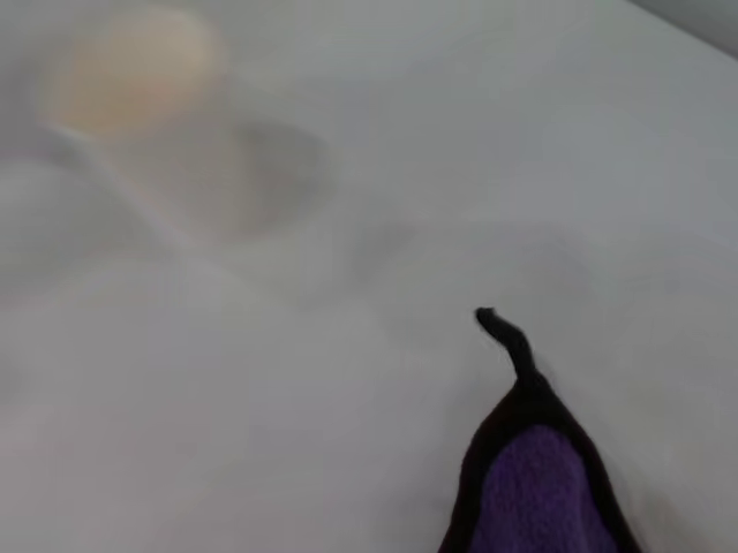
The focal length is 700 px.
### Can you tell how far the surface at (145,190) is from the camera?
327 millimetres

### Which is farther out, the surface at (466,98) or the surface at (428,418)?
The surface at (466,98)

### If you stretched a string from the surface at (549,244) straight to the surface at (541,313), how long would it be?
37 millimetres

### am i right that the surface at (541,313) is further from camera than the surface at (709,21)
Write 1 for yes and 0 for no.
0

